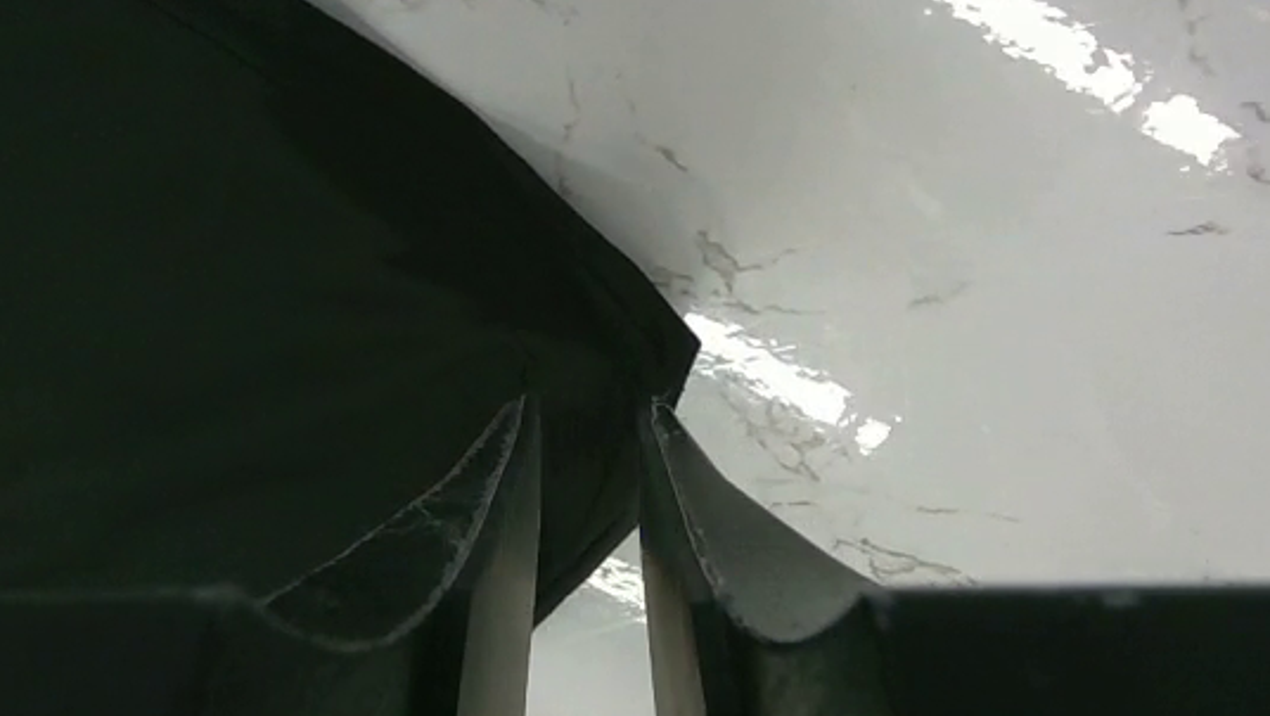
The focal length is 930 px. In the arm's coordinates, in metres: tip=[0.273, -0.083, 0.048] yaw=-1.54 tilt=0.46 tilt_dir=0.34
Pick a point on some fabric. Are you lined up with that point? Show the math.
Fabric: at (204, 280)
Spot straight below the gripper: (613, 324)
Gap right in the picture: about -0.083 m
Gap up in the picture: about 0.006 m
Picture right, in the arm's axes = (cos(yaw), sin(yaw)) = (cos(-1.54), sin(-1.54)) = (0.031, -1.000)
Picture up, in the arm's axes = (-sin(yaw), cos(yaw)) = (1.000, 0.031)
Move = gap right * picture right + gap up * picture up = -0.083 * (0.031, -1.000) + 0.006 * (1.000, 0.031) = (0.003, 0.083) m
Goal = tip + move = (0.273, -0.083) + (0.003, 0.083) = (0.276, 0.000) m
Length of the move = sqrt(0.003^2 + 0.083^2) = 0.083 m
Lined up (within 0.02 m)? 0.083 >= 0.02, so no
